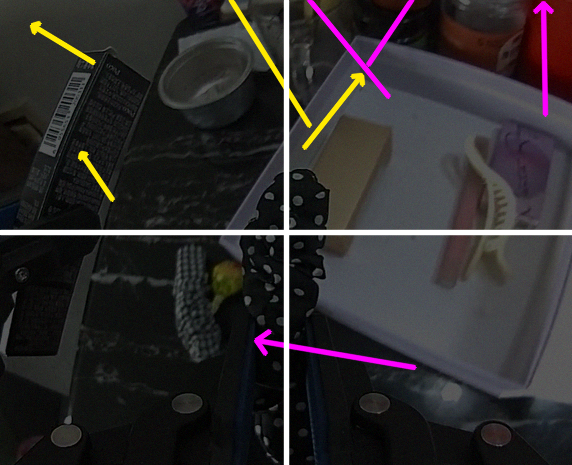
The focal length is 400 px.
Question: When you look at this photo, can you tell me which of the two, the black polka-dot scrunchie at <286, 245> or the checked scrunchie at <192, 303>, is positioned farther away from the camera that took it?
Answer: the checked scrunchie

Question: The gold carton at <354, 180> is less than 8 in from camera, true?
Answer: no

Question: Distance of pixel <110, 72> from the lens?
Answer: about 4.8 in

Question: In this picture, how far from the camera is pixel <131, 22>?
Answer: about 20.9 in

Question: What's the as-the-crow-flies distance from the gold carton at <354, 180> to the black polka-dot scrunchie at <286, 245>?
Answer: about 7.1 in

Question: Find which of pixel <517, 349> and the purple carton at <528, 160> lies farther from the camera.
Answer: the purple carton at <528, 160>

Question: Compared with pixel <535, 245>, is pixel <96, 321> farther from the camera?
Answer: yes

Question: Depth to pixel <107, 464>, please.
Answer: about 2.5 in

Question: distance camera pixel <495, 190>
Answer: about 10.3 in

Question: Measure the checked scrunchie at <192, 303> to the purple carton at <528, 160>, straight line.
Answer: about 11.5 in

